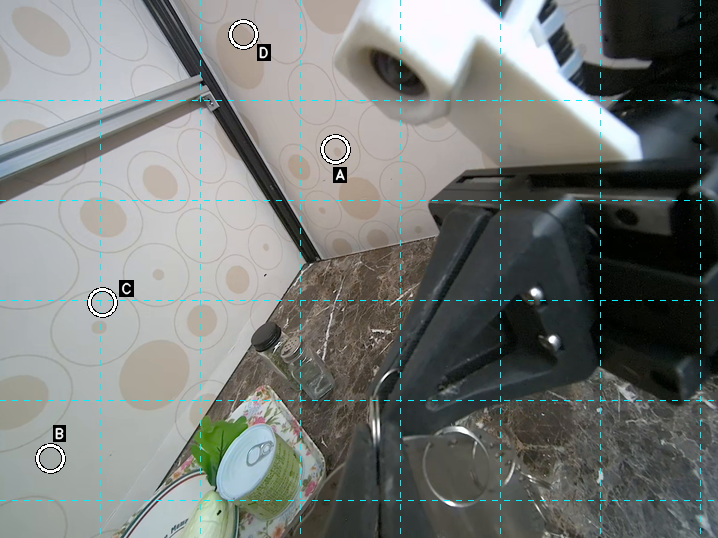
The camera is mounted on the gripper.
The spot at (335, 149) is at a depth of 26 inches.
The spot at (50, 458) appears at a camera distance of 16 inches.
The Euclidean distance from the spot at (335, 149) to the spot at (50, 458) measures 25 inches.
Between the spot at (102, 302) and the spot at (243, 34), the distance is 20 inches.
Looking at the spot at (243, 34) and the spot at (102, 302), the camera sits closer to the spot at (102, 302).
